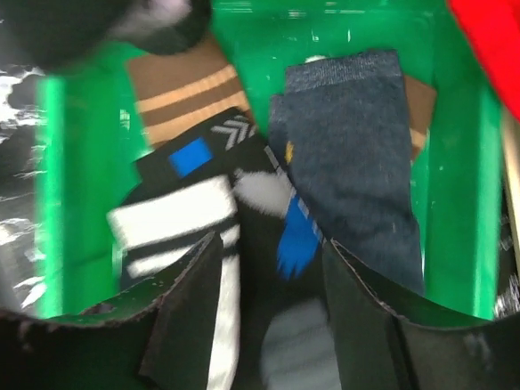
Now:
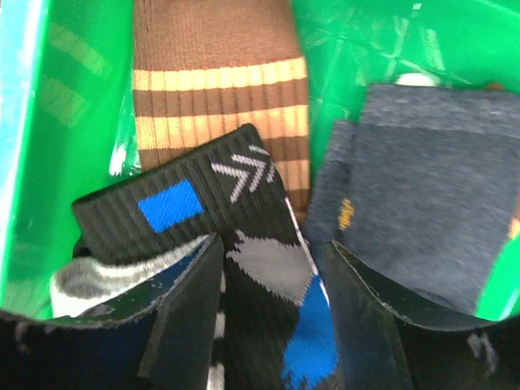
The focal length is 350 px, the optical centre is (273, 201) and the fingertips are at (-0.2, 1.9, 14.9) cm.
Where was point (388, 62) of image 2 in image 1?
[289, 53]
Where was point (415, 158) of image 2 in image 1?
[324, 104]
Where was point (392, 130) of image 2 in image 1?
[305, 91]
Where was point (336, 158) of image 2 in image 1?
[275, 118]
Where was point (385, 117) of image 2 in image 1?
[299, 85]
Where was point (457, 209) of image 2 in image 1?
[363, 130]
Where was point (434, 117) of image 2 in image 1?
[330, 76]
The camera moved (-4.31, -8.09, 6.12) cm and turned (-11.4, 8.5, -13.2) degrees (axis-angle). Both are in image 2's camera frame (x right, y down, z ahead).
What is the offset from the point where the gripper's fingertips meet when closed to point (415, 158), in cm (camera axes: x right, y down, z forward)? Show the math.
In image 1: (324, 104)
Lens distortion: small
Corrected for the turn = (324, 104) rotated by (11.4, -8.5, 13.2) degrees = (304, 36)
Disparity in y = 36 − 158 = -122 px
Pixels from centre = 36 − 201 = -165 px
Depth = (focal length × move down − pixels from centre × move ahead) ÷ disparity = (350 × (-8.09) − (-165) × 6.12) ÷ (-122) = (-2831.5 − (-1009.8)) ÷ (-122) = -1821.7 ÷ (-122) = 14.9 cm
Right of the camera = (x − centre x) × depth ÷ focal length = (415 − 273) × 14.9 ÷ 350 = 6.0 cm
Down from the camera = (y − centre y) × depth ÷ focal length = (158 − 201) × 14.9 ÷ 350 = -1.8 cm
Offset = (right, down, depth) − fingertips = (6.0, -1.8, 14.9) − (-0.2, 1.9, 14.9) = (6.2, -3.7, 0.0) cm
Would the fingertips close on that exact spot? no
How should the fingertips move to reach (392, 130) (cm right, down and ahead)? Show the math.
In image 1: (305, 91)
Lens distortion: small
Corrected for the turn = (305, 91) rotated by (11.4, -8.5, 13.2) degrees = (288, 15)
Disparity in y = 15 − 130 = -115 px
Pixels from centre = 15 − 201 = -186 px
Depth = (focal length × move down − pixels from centre × move ahead) ÷ disparity = (350 × (-8.09) − (-186) × 6.12) ÷ (-115) = (-2831.5 − (-1138.32)) ÷ (-115) = -1693.18 ÷ (-115) = 14.7 cm
Right of the camera = (x − centre x) × depth ÷ focal length = (392 − 273) × 14.7 ÷ 350 = 5.0 cm
Down from the camera = (y − centre y) × depth ÷ focal length = (130 − 201) × 14.7 ÷ 350 = -3.0 cm
Offset = (right, down, depth) − fingertips = (5.0, -3.0, 14.7) − (-0.2, 1.9, 14.9) = (5.2, -4.9, -0.2) cm
Would the fingertips close on that exact spot? no
